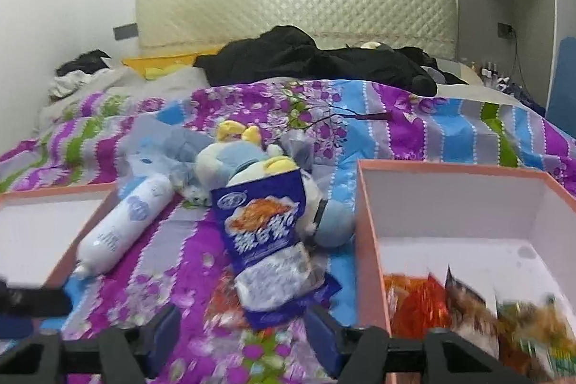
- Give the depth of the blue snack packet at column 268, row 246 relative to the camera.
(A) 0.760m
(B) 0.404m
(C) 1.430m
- B
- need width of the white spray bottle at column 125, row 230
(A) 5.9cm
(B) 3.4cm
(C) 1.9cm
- A
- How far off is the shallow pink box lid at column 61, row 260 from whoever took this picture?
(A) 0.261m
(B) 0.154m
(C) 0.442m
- C
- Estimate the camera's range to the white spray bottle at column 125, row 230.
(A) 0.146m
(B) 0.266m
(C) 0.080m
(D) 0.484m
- D
